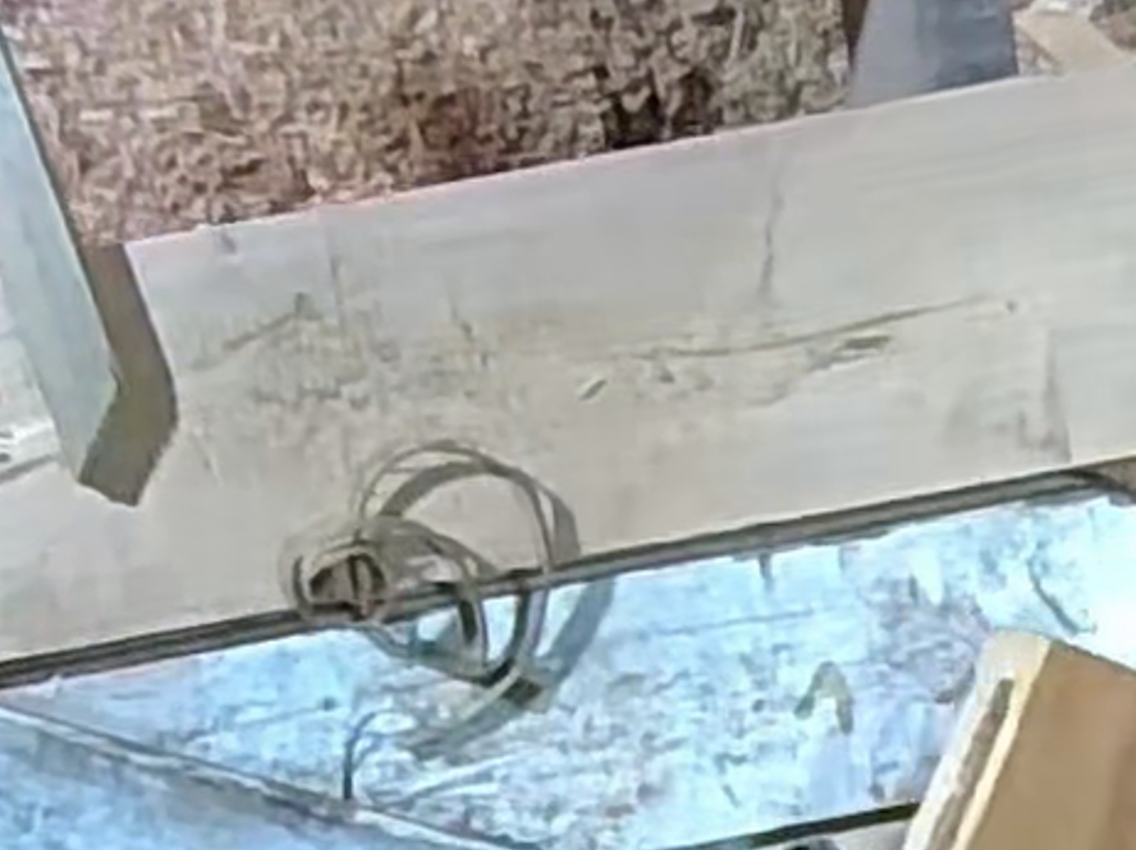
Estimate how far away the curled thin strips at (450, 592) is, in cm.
52.0
